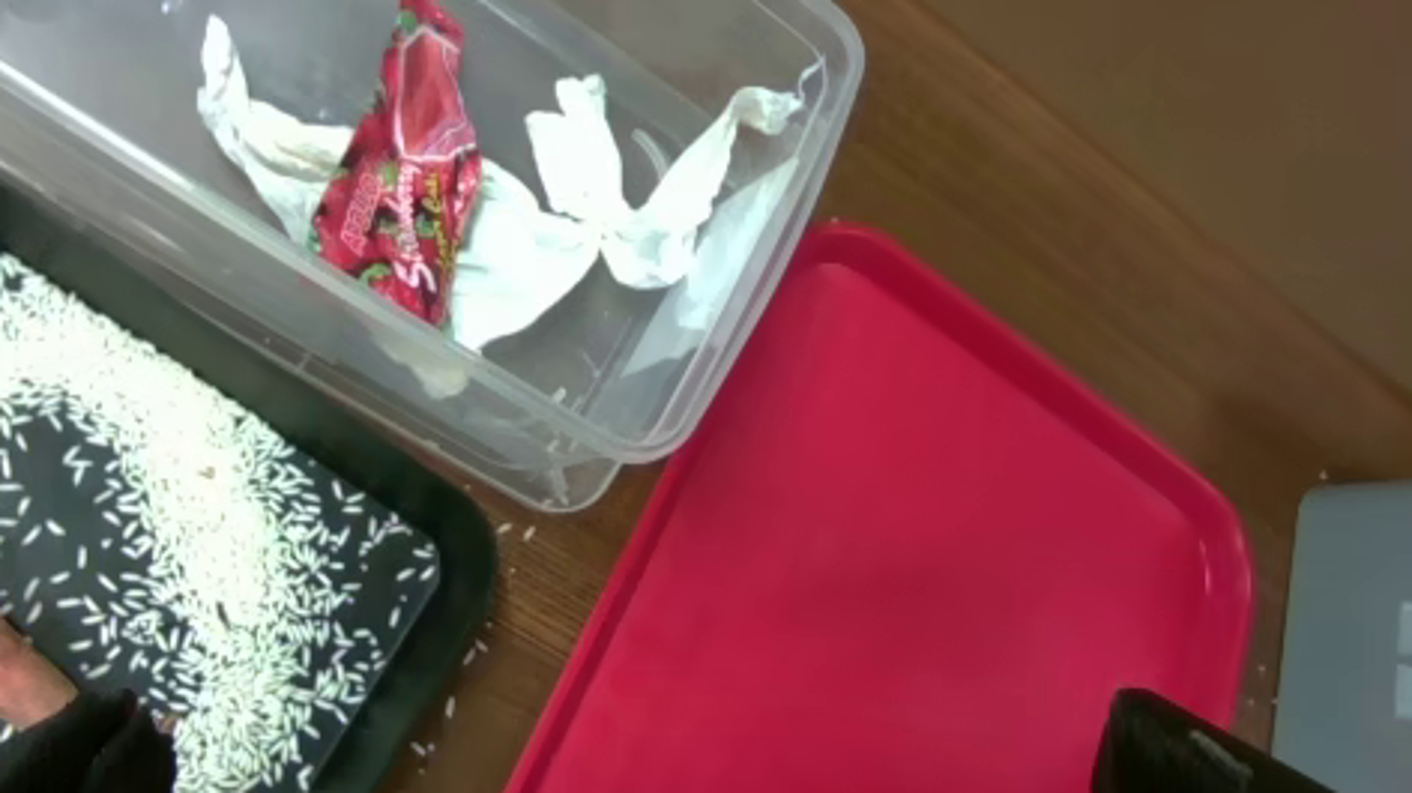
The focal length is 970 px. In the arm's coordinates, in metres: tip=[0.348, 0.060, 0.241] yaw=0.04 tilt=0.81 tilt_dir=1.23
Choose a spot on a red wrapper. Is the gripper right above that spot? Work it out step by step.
Red wrapper: at (402, 142)
Where the gripper would land: (349, 689)
Gap right in the image ~ 0.000 m
Gap up in the image ~ 0.188 m
Image right, in the arm's axes = (cos(yaw), sin(yaw)) = (cos(0.04), sin(0.04)) = (0.999, 0.040)
Image up, in the arm's axes = (-sin(yaw), cos(yaw)) = (-0.040, 0.999)
Move = gap right * image right + gap up * image up = 0.000 * (0.999, 0.040) + 0.188 * (-0.040, 0.999) = (-0.008, 0.188) m
New position = tip + move = (0.348, 0.060) + (-0.008, 0.188) = (0.340, 0.248) m
Length of the move = sqrt((-0.008)**2 + 0.188**2) = 0.188 m
Lined up (within 0.02 m)? 0.188 >= 0.02, so no
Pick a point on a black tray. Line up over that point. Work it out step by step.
Black tray: at (423, 561)
Where the gripper would land: (349, 689)
Gap right in the image ~ 0.022 m
Gap up in the image ~ 0.043 m
Image right, in the arm's axes = (cos(yaw), sin(yaw)) = (cos(0.04), sin(0.04)) = (0.999, 0.040)
Image up, in the arm's axes = (-sin(yaw), cos(yaw)) = (-0.040, 0.999)
Move = gap right * image right + gap up * image up = 0.022 * (0.999, 0.040) + 0.043 * (-0.040, 0.999) = (0.020, 0.044) m
New position = tip + move = (0.348, 0.060) + (0.020, 0.044) = (0.368, 0.104) m
Length of the move = sqrt(0.020**2 + 0.044**2) = 0.048 m
Lined up before moving (within 0.02 m)? 0.048 >= 0.02, so no
